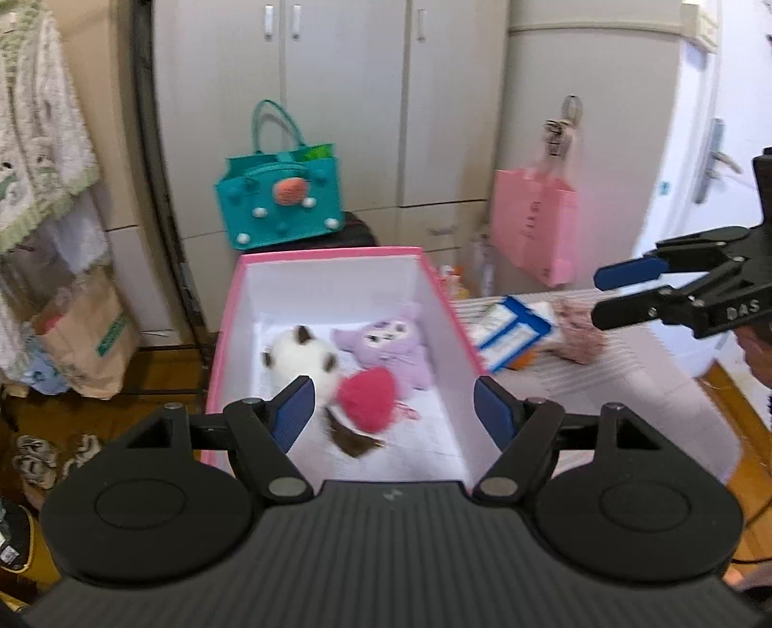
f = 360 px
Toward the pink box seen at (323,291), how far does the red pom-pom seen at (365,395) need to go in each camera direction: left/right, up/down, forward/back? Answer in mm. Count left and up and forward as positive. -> [57, 101, 93]
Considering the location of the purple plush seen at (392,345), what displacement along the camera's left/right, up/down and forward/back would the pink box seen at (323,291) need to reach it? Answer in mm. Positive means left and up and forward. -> [-82, -60, -36]
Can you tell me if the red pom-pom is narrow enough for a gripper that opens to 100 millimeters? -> Yes
